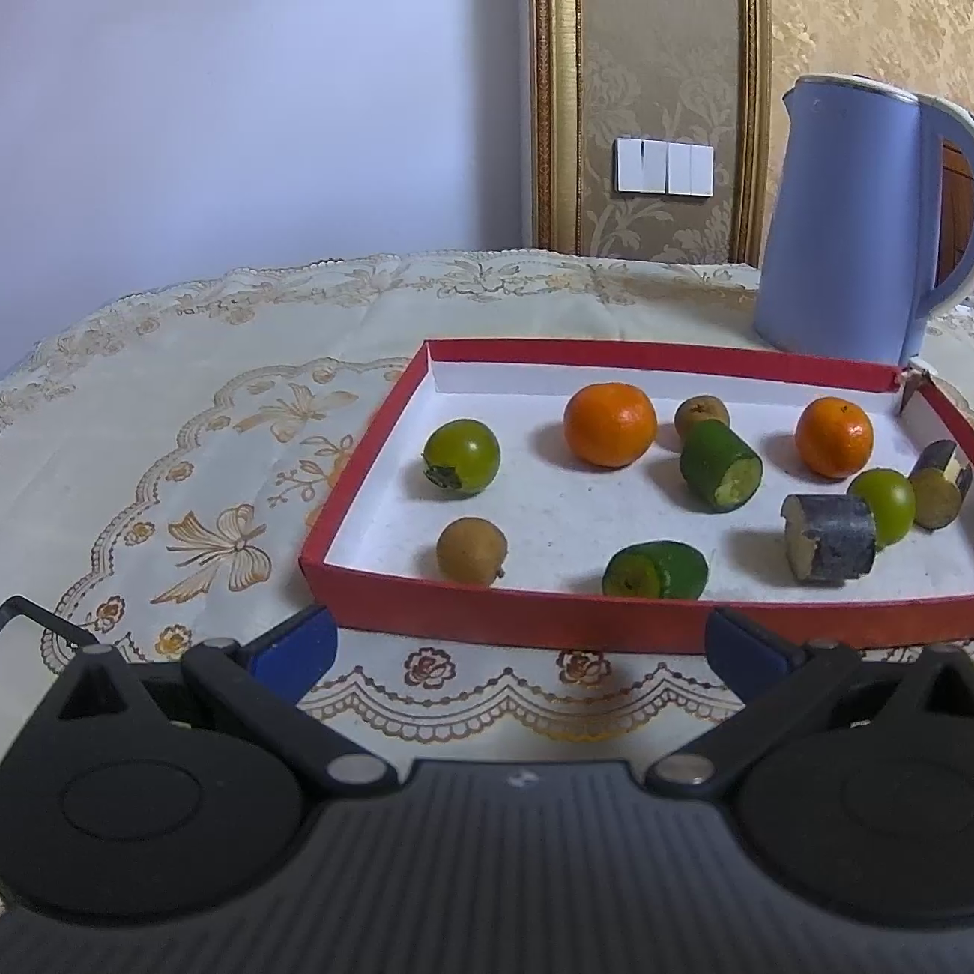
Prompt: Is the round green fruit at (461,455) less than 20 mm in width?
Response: No.

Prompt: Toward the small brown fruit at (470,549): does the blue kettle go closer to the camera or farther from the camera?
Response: closer

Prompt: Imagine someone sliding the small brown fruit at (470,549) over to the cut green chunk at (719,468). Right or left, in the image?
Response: right

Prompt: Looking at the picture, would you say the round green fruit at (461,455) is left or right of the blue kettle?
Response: left

